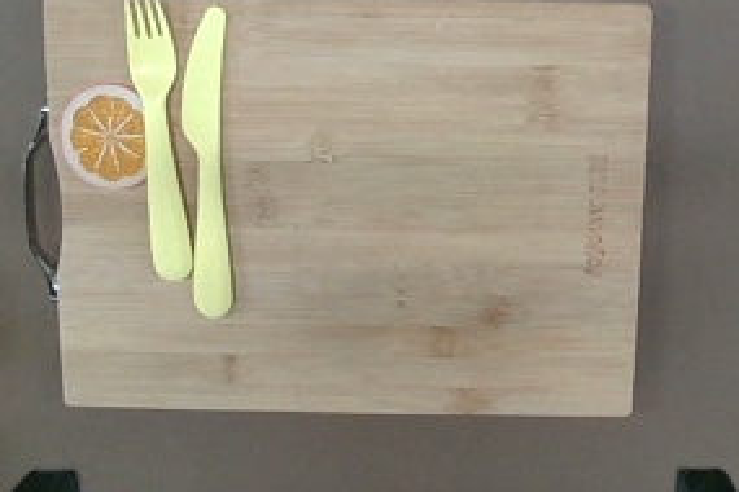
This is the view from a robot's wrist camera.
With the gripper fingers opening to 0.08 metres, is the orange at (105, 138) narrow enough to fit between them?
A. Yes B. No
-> A
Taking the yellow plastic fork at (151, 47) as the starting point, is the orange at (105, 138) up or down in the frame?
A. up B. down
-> B
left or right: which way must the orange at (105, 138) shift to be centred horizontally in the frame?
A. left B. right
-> B
